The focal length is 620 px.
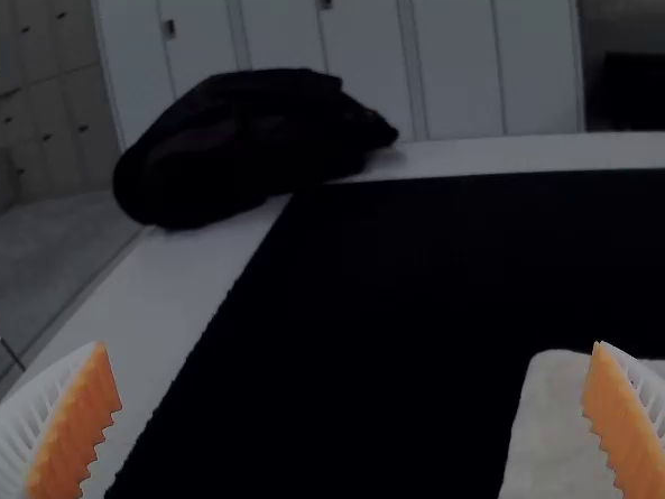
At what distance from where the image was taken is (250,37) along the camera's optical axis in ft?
11.495

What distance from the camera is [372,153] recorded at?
111.8 centimetres

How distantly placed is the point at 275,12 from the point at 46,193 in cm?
222.8

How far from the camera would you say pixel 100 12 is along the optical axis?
3506mm

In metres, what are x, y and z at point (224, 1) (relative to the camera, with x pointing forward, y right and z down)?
(3.407, -0.662, -1.498)

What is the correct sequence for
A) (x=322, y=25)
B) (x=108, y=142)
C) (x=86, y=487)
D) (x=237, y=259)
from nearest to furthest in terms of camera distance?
(x=86, y=487) → (x=237, y=259) → (x=322, y=25) → (x=108, y=142)

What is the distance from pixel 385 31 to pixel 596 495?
336.0 cm

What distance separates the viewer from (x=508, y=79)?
3.352 meters

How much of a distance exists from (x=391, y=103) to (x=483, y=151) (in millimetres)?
2618

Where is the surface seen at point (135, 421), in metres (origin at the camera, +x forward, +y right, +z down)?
(0.485, -0.170, 0.145)

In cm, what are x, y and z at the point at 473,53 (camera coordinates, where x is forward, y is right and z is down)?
(332.4, 80.4, -113.4)

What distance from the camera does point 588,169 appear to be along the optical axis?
88.3 cm

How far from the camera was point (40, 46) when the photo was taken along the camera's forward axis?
3.690m

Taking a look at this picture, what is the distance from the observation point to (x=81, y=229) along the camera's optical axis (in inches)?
138.53

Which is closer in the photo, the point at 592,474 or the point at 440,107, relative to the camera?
the point at 592,474

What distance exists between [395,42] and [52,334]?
7.966 ft

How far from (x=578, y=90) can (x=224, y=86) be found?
2.906 metres

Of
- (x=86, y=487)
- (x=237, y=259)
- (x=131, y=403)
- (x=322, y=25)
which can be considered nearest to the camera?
(x=86, y=487)

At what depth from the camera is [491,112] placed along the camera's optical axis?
11.380 feet

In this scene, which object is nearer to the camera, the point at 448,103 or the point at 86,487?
the point at 86,487

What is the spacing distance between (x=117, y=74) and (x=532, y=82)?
8.584ft

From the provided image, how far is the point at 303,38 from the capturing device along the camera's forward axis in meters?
3.465

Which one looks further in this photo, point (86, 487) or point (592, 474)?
point (86, 487)
